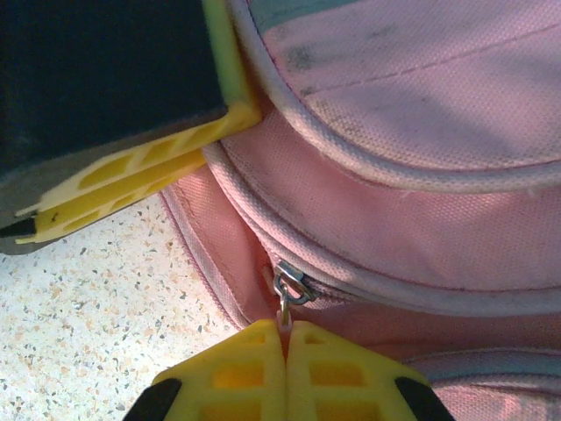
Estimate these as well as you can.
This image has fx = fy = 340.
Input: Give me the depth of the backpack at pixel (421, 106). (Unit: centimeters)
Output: ~7.4 centimeters
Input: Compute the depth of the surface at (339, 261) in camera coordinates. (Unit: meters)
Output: ~0.083 meters
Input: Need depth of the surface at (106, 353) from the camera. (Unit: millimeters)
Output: ~163 millimeters
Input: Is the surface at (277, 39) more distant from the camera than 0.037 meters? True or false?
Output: true
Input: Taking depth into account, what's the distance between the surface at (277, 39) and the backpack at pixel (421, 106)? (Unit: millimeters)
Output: ~35 millimeters
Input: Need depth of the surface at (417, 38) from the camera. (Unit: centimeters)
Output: ~7.4 centimeters
